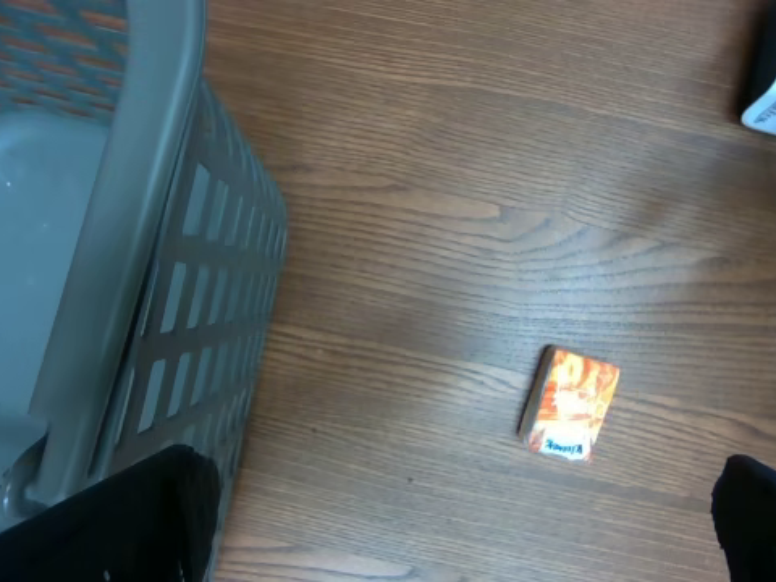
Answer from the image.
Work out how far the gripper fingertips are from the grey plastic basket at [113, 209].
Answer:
About 0.094 meters straight-line.
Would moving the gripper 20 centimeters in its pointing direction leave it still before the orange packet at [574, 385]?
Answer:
Yep
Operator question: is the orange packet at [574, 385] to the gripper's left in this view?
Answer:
Nope
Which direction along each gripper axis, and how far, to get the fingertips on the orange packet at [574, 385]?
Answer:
Go 0.083 meters right, 0.154 meters down and 0.239 meters forward.
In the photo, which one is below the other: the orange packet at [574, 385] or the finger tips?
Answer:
The finger tips appear below the orange packet at [574, 385] in the photo.
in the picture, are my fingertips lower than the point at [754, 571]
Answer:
Nope.
